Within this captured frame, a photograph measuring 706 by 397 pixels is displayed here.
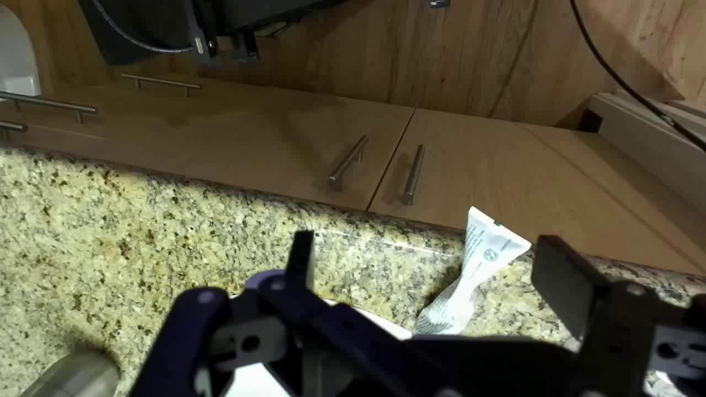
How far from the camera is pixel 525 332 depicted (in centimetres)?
39.3

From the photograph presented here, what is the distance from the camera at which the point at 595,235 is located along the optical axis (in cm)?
41.4

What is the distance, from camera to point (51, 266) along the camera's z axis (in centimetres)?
51.1

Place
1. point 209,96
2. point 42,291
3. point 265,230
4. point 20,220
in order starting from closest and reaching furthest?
point 265,230 < point 20,220 < point 42,291 < point 209,96

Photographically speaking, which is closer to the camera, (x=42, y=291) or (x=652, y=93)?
(x=42, y=291)

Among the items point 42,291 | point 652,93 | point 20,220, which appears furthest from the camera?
point 652,93

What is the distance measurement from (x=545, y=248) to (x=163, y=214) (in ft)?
1.30

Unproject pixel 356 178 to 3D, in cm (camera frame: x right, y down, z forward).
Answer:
(0.4, -2.6, 47.5)

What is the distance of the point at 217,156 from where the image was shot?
1.597 feet

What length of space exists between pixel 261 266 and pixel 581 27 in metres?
0.73

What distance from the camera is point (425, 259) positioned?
38.7 centimetres

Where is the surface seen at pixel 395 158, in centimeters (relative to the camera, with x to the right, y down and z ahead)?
(5.7, -5.6, 54.2)

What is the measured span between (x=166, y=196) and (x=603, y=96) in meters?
0.77

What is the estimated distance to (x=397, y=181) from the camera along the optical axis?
0.48 m

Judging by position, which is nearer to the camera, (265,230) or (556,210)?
(265,230)

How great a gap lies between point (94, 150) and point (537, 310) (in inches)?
19.90

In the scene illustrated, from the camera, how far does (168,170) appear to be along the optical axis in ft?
1.44

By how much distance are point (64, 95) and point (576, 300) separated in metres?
0.77

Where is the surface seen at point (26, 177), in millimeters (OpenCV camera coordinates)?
(-373, -26, 463)

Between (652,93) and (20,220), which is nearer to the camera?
(20,220)

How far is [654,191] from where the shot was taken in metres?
0.52

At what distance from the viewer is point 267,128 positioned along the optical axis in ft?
1.94
